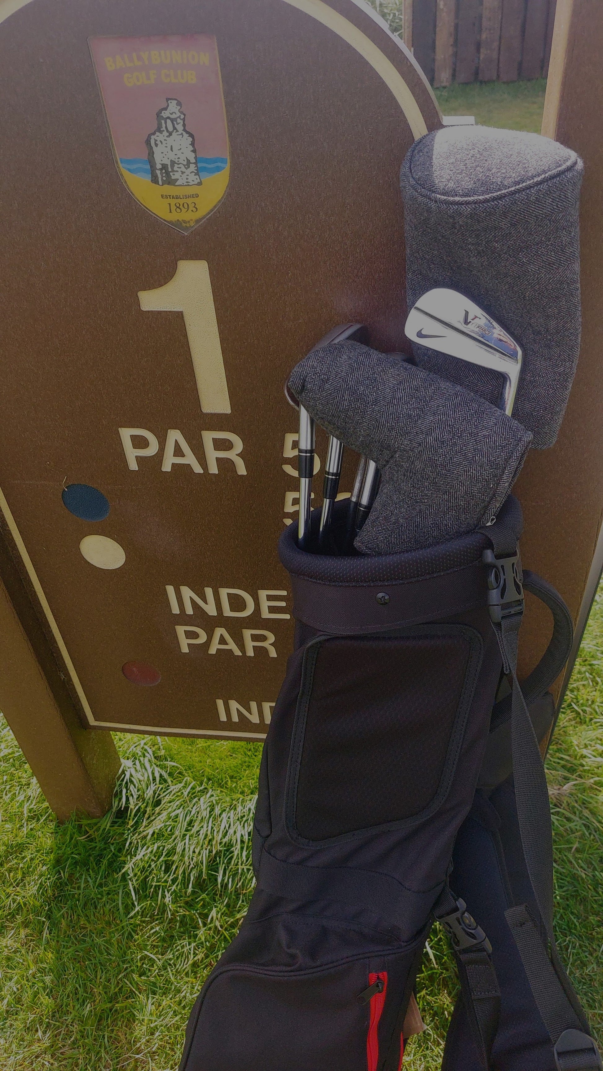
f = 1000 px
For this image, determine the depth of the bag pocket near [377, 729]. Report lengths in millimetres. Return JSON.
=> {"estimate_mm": 974}
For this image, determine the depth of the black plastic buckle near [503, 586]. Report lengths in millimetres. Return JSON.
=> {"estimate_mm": 852}
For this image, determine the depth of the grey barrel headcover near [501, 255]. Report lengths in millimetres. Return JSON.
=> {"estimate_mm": 846}
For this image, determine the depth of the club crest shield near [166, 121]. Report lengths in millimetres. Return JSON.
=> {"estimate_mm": 906}
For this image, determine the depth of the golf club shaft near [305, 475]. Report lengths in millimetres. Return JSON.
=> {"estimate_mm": 955}
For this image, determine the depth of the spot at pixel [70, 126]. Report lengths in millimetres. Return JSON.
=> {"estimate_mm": 922}
